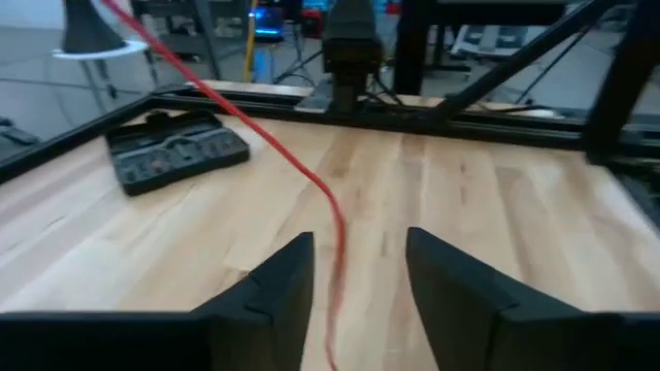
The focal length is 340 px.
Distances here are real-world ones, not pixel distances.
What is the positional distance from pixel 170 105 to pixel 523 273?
599mm

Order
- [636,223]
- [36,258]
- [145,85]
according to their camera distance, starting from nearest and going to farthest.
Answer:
[36,258]
[636,223]
[145,85]

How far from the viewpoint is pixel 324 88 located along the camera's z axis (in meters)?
0.619

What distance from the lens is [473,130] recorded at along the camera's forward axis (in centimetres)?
49.4

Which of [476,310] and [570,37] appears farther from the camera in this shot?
[570,37]

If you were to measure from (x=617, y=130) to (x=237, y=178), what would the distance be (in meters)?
0.498

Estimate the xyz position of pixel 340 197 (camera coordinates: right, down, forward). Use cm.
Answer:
(0.9, 1.0, 37.9)

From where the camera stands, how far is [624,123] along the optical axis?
43.0cm

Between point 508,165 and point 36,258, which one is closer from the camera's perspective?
point 36,258

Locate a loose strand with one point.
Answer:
[308,169]

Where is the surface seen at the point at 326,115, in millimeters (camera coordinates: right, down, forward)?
(-10, -117, 541)

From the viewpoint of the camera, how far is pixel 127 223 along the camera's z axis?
34.2 cm

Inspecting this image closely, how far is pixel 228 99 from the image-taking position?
617 mm

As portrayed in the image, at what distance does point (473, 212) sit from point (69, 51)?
1869mm

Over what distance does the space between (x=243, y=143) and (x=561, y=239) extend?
0.385m

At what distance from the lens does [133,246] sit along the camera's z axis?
314 mm

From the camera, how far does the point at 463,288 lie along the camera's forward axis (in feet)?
0.228

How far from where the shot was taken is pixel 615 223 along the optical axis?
339 millimetres
